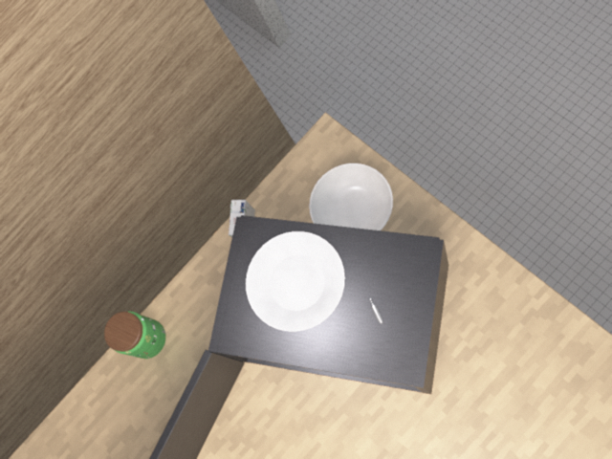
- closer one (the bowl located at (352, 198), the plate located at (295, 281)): the plate
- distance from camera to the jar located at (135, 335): 1.32 metres
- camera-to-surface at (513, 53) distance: 2.41 metres
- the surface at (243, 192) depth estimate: 2.22 metres
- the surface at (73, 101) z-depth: 1.44 metres
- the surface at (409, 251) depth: 1.17 metres
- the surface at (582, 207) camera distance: 2.21 metres
